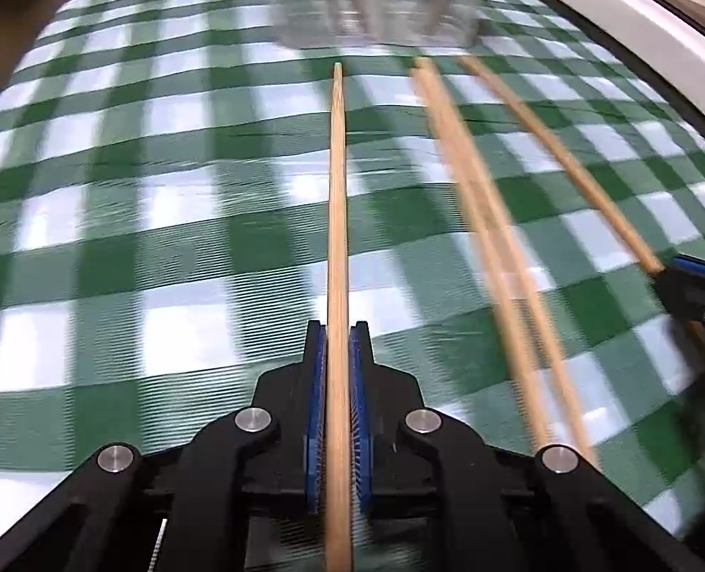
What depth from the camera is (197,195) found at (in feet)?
0.548

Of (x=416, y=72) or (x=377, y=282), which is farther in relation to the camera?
(x=416, y=72)

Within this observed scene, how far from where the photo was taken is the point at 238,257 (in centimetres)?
15.2

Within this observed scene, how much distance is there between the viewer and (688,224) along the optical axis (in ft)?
0.615

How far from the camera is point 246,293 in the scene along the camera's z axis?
14.5 cm

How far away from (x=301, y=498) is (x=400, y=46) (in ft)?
0.903

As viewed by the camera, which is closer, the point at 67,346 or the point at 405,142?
the point at 67,346

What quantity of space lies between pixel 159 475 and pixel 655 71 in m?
0.405

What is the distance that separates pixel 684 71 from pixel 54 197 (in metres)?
0.413

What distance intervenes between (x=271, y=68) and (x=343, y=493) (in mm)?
221

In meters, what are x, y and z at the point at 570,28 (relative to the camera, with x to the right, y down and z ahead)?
(0.213, -0.237, 0.333)

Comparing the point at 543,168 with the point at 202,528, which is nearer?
the point at 202,528

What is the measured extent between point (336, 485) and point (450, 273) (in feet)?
0.283

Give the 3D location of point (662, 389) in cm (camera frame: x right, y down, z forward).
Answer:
(11.6, 4.3, 13.4)

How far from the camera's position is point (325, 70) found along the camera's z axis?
0.760 feet

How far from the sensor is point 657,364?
140 millimetres

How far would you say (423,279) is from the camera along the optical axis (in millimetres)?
155

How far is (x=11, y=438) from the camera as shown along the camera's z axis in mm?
103

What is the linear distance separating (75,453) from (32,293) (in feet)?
0.213

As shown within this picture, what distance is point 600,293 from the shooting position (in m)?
0.158

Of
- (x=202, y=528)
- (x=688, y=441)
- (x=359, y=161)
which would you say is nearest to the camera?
(x=202, y=528)

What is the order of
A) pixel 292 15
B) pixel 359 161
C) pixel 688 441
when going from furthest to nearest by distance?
pixel 292 15
pixel 359 161
pixel 688 441

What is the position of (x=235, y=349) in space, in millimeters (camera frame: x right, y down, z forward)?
(-36, 20, 133)
